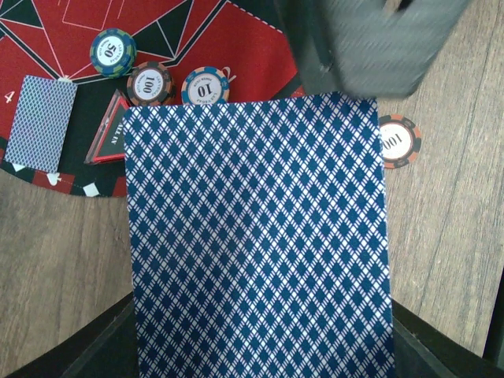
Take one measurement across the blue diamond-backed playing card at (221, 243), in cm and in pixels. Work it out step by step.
Physical size ≈ 6.0 cm
Edge pixels: (132, 249), (385, 233)
Size in the image = √((385 - 132)² + (249 - 233)²) = 254 px
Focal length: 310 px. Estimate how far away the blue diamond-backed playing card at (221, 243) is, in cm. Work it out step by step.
Depth = focal length × physical size / size in the image = 310 × 6.0 / 254 = 7.3 cm
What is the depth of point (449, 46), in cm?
22.6
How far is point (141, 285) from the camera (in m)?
0.074
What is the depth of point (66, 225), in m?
0.278
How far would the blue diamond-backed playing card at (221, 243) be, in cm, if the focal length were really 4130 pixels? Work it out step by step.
Depth = focal length × physical size / size in the image = 4130 × 6.0 / 254 = 97.6 cm
